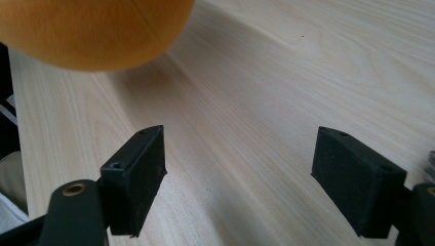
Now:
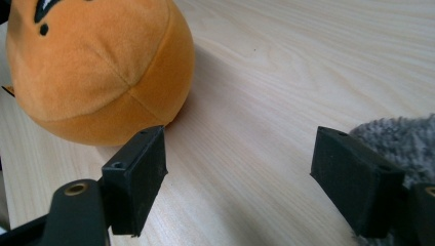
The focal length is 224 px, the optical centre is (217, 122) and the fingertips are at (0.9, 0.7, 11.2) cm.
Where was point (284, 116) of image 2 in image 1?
[342, 117]
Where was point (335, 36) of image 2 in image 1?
[406, 23]
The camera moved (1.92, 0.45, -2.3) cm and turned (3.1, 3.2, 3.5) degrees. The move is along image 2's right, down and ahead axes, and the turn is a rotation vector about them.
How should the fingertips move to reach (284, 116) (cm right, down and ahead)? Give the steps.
In image 1: (342, 117)
Lens distortion: small
With the camera's turn undone = (342, 117) rotated by (-3.1, -3.2, -3.5) degrees = (326, 122)
Shift in x = 326 - 284 = 42 px
Pixels from centre = 326 - 217 = 109 px
Depth = (focal length × move right - pixels from centre × move ahead) / shift = (224 × 1.92 - 109 × (-2.3)) / 42 = (430.08 - (-250.7)) / 42 = 680.78 / 42 = 16.2 cm
Right of the camera = (x - centre x) × depth / focal length = (284 - 217) × 16.2 / 224 = 4.8 cm
Down from the camera = (y - centre y) × depth / focal length = (116 - 122) × 16.2 / 224 = -0.4 cm
From the fingertips = (right, down, depth) - fingertips = (4.8, -0.4, 16.2) - (0.9, 0.7, 11.2) = (3.9, -1.1, 5.0) cm
Between the fingers? no
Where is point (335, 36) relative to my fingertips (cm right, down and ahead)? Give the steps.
In image 1: (406, 23)
Lens distortion: small
With the camera's turn undone = (406, 23) rotated by (-3.1, -3.2, -3.5) degrees = (376, 31)
Shift in x = 376 - 335 = 41 px
Pixels from centre = 376 - 217 = 159 px
Depth = (focal length × move right - pixels from centre × move ahead) / shift = (224 × 1.92 - 159 × (-2.3)) / 41 = (430.08 - (-365.7)) / 41 = 795.78 / 41 = 19.4 cm
Right of the camera ≈ 10.4 cm
Down from the camera ≈ -7.6 cm
From the fingertips = (right, down, depth) - fingertips = (10.4, -7.6, 19.4) - (0.9, 0.7, 11.2) = (9.5, -8.3, 8.2) cm
Between the fingers? no
